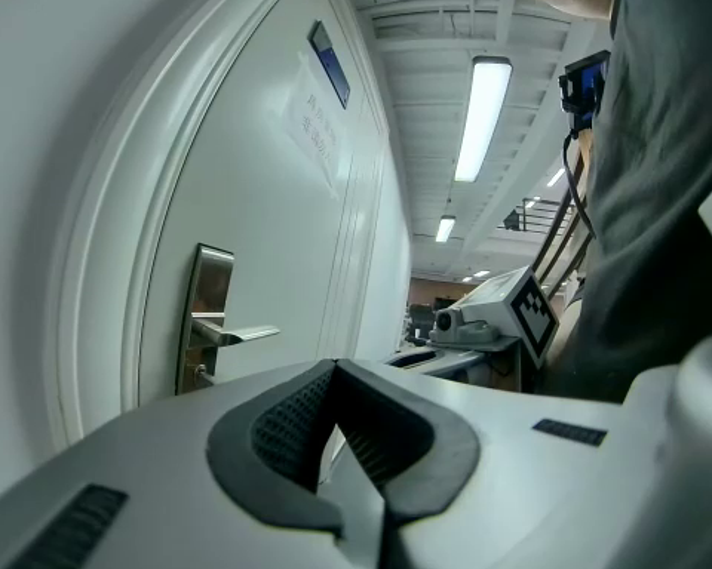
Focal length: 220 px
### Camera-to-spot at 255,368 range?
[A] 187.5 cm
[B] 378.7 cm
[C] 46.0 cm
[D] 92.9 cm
C

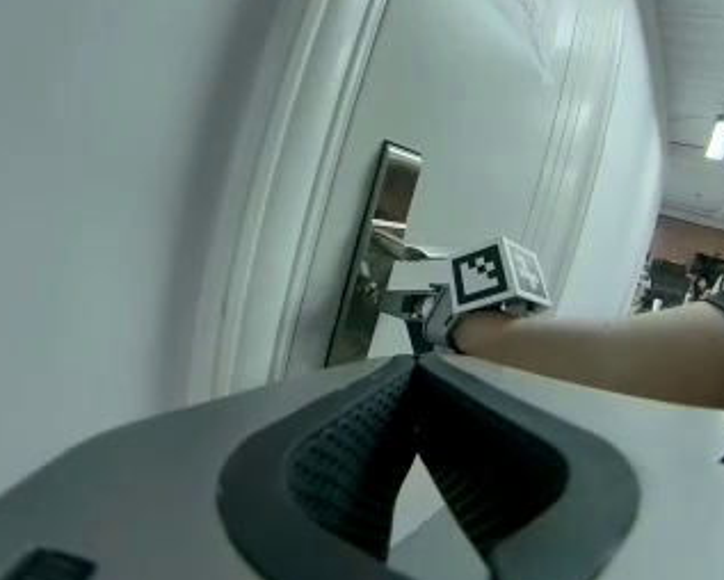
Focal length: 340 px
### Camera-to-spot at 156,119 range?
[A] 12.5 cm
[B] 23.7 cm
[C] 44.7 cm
B

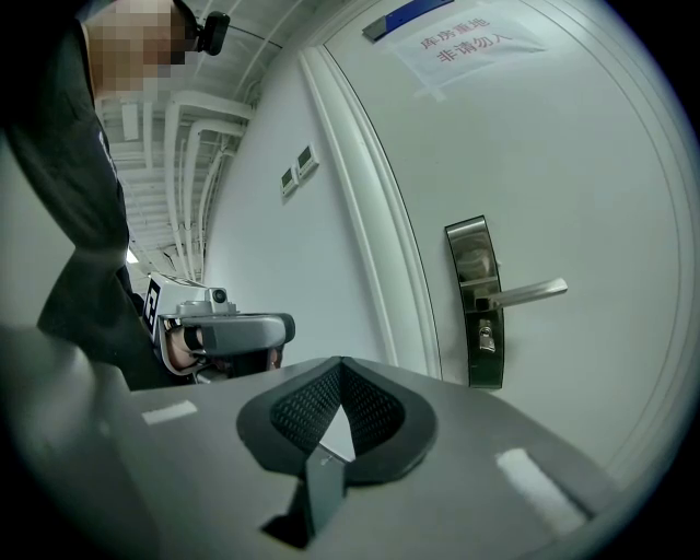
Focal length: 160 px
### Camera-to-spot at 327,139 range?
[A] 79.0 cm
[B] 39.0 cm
B

